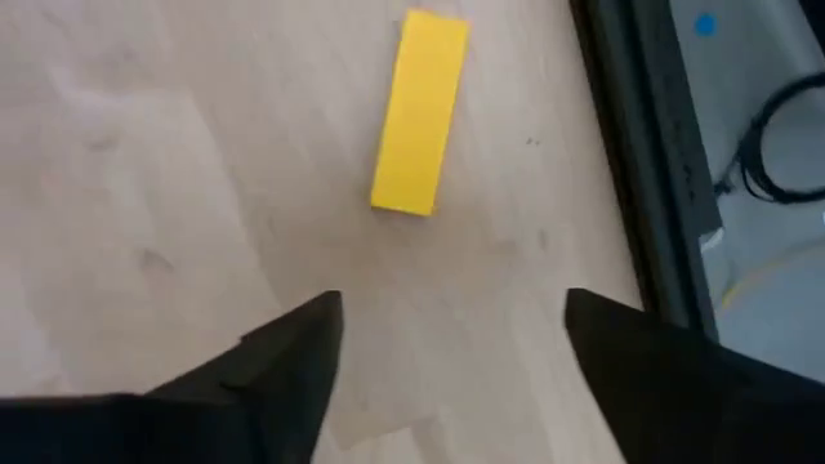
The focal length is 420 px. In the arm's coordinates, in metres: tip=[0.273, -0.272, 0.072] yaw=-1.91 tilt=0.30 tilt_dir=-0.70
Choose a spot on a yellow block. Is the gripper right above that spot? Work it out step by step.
Yellow block: pixel (433, 36)
Spot straight below the gripper: (419, 261)
Offset right in the image ≈ 0.003 m
Offset up in the image ≈ 0.090 m
Image right, in the arm's axes = (cos(yaw), sin(yaw)) = (cos(-1.91), sin(-1.91)) = (-0.333, -0.943)
Image up, in the arm's axes = (-sin(yaw), cos(yaw)) = (0.943, -0.333)
Move = offset right × image right + offset up × image up = 0.003 × (-0.333, -0.943) + 0.090 × (0.943, -0.333) = (0.084, -0.033) m
Target = tip + move = (0.273, -0.272) + (0.084, -0.033) = (0.357, -0.305) m
Distance to move = √(0.084² + (-0.033)²) = 0.090 m
Lined up (within 0.02 m)? 0.090 ≥ 0.02, so no
